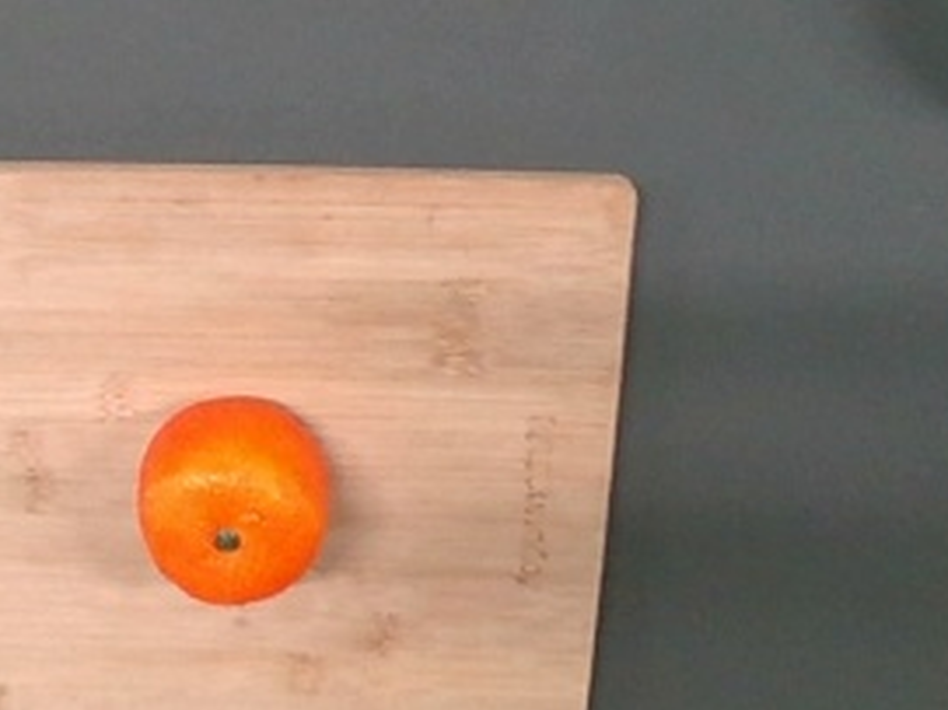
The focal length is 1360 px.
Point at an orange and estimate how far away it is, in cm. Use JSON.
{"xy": [236, 501], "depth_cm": 44.4}
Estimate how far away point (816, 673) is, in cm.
53.0
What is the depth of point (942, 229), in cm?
46.9
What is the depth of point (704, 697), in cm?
53.6
